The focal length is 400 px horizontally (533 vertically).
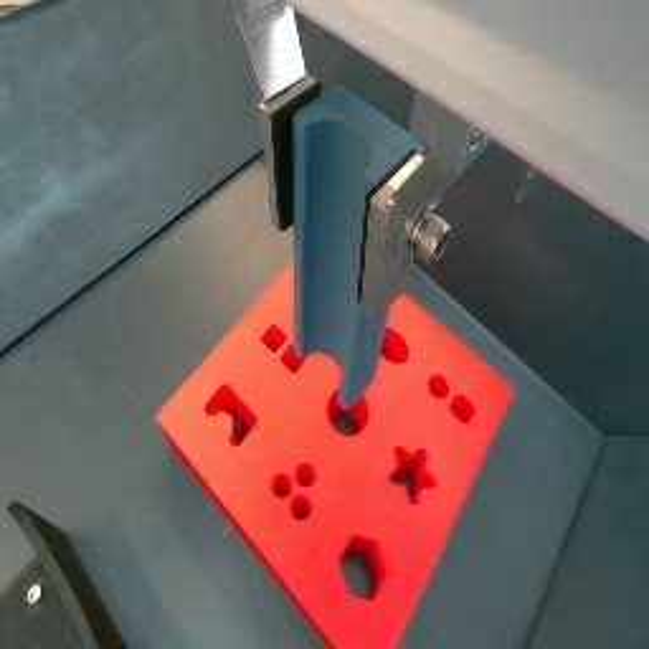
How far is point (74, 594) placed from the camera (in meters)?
0.27

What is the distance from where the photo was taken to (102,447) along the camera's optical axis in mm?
371

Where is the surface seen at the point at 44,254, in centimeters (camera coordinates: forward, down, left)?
(41.8, -5.6, 29.1)

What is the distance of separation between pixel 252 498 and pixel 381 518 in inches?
4.05

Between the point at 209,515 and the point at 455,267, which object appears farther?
the point at 455,267

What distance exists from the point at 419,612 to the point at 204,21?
0.56 meters

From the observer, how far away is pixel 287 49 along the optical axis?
124mm

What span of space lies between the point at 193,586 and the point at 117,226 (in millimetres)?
309

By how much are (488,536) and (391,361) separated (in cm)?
14.9

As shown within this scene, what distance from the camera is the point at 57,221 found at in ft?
1.39

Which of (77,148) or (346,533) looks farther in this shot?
(77,148)

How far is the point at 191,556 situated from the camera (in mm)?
337

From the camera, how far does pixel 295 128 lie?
0.13 metres

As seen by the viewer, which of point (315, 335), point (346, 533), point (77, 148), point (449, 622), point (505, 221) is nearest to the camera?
point (315, 335)

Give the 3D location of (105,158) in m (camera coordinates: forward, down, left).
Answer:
(0.449, -0.143, 0.243)

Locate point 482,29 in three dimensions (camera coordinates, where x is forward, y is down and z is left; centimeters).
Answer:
(6.5, -3.7, -2.7)

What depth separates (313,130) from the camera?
0.427 ft

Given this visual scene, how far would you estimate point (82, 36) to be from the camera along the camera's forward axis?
0.44 meters

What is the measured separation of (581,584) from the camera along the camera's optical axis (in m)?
0.33

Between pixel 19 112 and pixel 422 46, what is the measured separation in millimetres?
484

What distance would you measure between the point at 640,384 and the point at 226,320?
0.41 metres

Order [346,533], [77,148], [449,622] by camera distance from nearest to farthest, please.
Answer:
[346,533], [449,622], [77,148]

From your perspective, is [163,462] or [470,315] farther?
[470,315]
